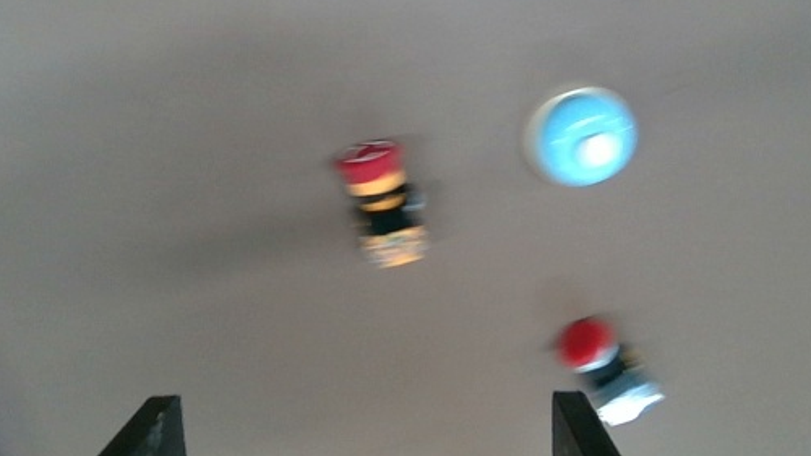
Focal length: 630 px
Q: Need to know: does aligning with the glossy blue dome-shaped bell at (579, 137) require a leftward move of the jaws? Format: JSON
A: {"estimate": false}
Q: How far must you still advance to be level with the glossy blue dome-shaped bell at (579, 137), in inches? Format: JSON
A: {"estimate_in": 8.8}
